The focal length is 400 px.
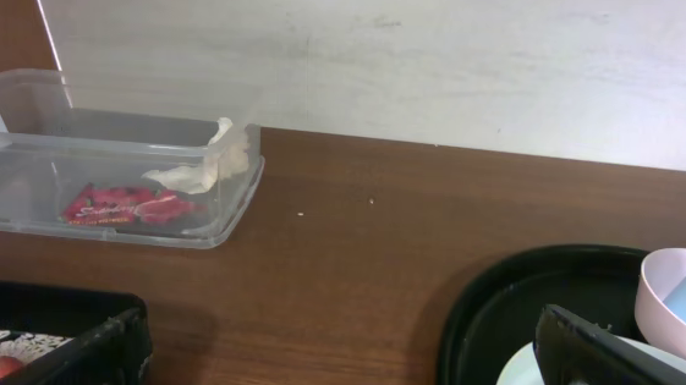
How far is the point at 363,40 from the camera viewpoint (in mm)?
570

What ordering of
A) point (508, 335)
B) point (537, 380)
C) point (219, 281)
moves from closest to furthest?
point (537, 380) → point (508, 335) → point (219, 281)

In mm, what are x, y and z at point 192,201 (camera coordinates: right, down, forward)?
(-136, 8, 361)

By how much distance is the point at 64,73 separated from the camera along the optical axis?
0.587m

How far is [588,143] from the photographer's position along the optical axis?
1.950ft

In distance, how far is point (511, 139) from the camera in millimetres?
610

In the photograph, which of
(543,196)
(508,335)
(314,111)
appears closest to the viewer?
(508,335)

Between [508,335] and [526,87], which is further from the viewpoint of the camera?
[526,87]

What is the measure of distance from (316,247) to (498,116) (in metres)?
0.368

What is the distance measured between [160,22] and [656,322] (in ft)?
2.270

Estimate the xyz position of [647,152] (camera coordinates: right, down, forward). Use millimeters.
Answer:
(459, -61, 588)

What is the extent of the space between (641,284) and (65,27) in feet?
2.667

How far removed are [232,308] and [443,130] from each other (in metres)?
0.429

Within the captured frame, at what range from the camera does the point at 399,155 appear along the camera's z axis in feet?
1.933

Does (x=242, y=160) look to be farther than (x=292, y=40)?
No

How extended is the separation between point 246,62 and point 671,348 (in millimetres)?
595

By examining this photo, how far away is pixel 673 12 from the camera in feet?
1.632

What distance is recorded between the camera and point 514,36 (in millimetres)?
537

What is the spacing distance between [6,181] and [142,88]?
0.912 ft

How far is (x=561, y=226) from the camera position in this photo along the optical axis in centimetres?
45.1

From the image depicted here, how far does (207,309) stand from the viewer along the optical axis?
1.056ft

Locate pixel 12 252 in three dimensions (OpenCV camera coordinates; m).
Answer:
(-0.303, 0.055, 0.364)

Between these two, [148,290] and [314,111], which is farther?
[314,111]
